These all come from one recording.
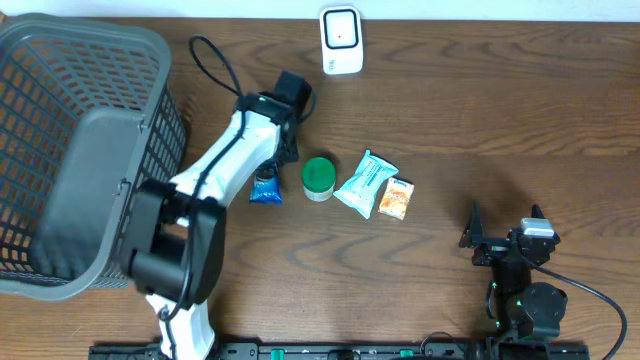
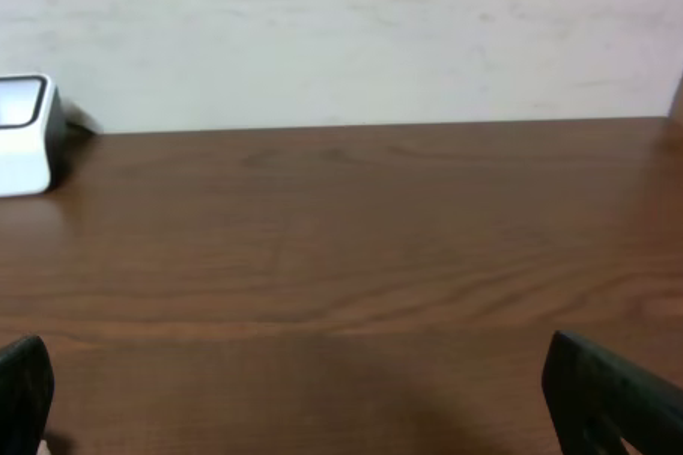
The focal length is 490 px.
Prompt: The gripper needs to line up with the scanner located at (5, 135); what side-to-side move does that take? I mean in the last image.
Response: 264 mm to the left

